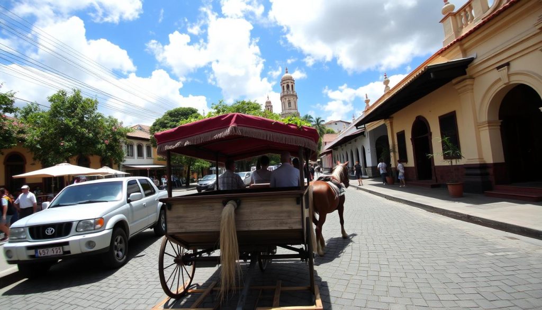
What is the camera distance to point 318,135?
3867 millimetres

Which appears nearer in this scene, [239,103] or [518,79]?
[518,79]

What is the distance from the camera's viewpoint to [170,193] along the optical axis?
11.2ft

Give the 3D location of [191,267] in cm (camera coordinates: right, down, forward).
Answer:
(-145, 205, 470)

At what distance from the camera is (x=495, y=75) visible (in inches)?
320

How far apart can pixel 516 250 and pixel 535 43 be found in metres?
5.91

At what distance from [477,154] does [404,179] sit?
5353mm

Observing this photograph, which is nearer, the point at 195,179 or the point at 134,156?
the point at 134,156

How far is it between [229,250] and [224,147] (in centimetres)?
223

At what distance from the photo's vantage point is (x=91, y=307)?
334 centimetres

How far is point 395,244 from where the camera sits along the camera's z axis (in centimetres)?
497

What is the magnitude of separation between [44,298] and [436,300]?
5202 mm

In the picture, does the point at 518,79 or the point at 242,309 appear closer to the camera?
the point at 242,309

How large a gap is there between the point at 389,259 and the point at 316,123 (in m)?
70.2

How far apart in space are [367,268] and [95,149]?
19548 millimetres

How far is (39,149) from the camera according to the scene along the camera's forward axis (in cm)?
1670

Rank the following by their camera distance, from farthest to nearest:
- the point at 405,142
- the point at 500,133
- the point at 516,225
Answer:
1. the point at 405,142
2. the point at 500,133
3. the point at 516,225

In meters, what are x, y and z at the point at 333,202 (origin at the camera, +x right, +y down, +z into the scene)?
(1.20, 0.91, 5.01)

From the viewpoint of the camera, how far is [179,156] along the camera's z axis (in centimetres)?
2559

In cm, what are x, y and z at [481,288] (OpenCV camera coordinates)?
(248, 157, 305)

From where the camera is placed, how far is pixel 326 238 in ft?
19.0

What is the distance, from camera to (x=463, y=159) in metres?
9.76

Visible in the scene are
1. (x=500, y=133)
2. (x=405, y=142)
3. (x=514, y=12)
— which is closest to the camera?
(x=514, y=12)
